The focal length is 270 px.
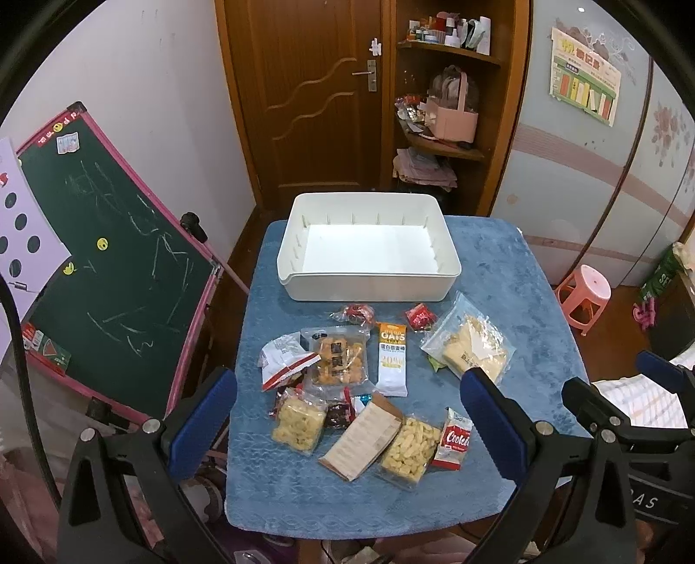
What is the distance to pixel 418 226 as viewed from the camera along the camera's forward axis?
617 millimetres

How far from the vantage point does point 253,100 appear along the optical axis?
1170 mm

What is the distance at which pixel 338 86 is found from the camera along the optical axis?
111.4 cm

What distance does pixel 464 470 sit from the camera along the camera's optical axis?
30.2 centimetres

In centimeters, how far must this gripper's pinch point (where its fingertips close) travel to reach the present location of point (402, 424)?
26.2

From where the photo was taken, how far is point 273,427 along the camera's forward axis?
0.359 metres

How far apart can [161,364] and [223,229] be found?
1006mm

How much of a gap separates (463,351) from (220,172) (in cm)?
141.1

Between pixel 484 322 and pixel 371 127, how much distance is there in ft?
4.434

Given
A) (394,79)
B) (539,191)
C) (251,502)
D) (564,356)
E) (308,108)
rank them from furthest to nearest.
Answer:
1. (308,108)
2. (394,79)
3. (539,191)
4. (564,356)
5. (251,502)

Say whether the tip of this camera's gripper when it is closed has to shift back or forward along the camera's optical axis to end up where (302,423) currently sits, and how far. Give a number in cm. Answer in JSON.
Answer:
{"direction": "forward", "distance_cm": 19.1}

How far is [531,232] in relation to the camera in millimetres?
1044

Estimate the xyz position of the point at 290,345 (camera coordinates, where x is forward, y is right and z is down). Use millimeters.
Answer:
(383, -80, 75)

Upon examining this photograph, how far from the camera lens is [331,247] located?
1.920 ft

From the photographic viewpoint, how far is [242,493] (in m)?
0.292

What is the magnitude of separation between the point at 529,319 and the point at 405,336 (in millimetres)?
270

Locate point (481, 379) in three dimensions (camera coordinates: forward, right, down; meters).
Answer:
(0.094, 0.055, 0.035)

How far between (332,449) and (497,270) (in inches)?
19.36

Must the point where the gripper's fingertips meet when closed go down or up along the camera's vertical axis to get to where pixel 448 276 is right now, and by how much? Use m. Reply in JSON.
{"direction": "up", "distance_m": 0.063}

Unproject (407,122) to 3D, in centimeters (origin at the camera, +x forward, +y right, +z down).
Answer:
(104.3, 29.3, -80.4)

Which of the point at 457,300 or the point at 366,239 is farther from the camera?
the point at 366,239

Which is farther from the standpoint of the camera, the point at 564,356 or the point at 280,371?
the point at 564,356

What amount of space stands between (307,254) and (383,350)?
279mm

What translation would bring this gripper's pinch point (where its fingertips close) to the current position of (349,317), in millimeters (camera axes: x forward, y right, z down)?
(299, 8, 3)

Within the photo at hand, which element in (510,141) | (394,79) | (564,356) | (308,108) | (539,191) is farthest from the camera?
(308,108)

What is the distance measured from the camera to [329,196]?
0.570 meters

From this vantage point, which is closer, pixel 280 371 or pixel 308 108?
pixel 280 371
